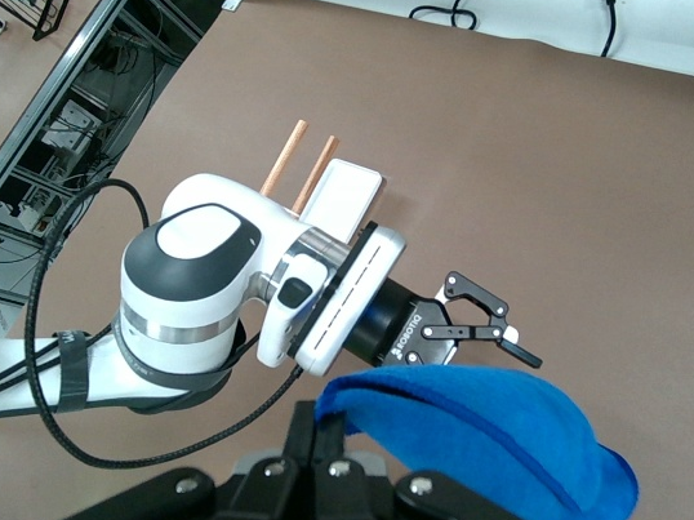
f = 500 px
How far into the scene is the towel at (495, 436), counting from the camera?
Around 17.9 centimetres.

How far into the scene is the point at (520, 358), counting from the camera?
Around 43.3 centimetres.

How far into the scene is the point at (634, 205), counting from the camera?
Around 57.3 centimetres.

How far into the scene is the point at (648, 240), counting from the camera?
Around 55.4 centimetres.

How far into the scene is the point at (609, 109), counting from the camera?
Around 62.8 centimetres.

